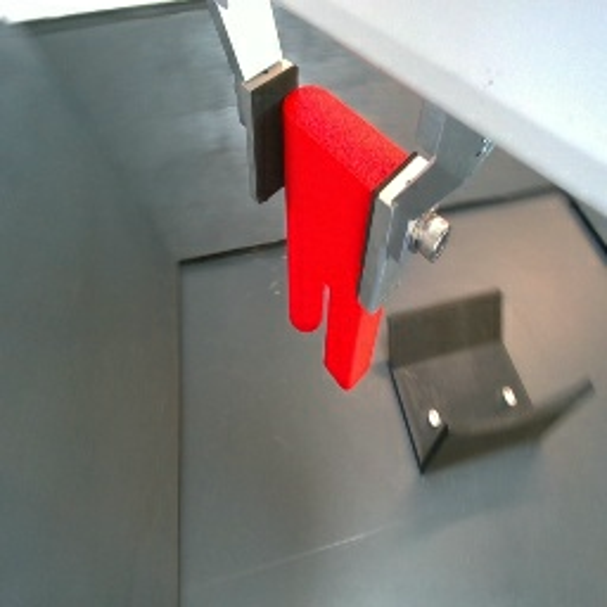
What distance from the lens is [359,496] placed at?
1.037 ft

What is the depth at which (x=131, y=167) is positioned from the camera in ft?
1.329

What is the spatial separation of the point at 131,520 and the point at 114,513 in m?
0.013

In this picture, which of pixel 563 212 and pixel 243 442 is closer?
pixel 243 442

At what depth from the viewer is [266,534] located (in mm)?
303

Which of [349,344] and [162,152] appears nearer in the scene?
[349,344]

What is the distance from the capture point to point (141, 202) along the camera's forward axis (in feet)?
1.345

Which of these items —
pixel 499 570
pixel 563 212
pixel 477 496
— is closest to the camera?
pixel 499 570

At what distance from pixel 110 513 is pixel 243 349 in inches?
6.37

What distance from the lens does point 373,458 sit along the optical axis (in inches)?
12.99

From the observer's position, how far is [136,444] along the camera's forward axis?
0.974 ft

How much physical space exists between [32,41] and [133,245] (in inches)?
7.54

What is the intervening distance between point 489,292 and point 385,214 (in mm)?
303

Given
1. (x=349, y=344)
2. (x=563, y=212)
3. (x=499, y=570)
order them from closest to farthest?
(x=349, y=344) < (x=499, y=570) < (x=563, y=212)

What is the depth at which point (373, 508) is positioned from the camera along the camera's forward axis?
1.022ft

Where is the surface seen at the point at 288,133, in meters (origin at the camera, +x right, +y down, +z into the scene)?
(-0.003, -0.050, 0.145)

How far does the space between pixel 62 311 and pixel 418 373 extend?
314 millimetres

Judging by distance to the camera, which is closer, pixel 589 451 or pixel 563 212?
pixel 589 451

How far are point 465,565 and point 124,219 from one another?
394 mm

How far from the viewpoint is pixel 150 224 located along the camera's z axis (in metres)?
0.411

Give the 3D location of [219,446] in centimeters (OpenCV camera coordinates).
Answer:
(-7.0, 9.6, 33.5)

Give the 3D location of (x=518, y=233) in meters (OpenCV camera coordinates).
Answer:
(0.271, -0.066, 0.451)

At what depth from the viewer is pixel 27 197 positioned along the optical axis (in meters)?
0.307
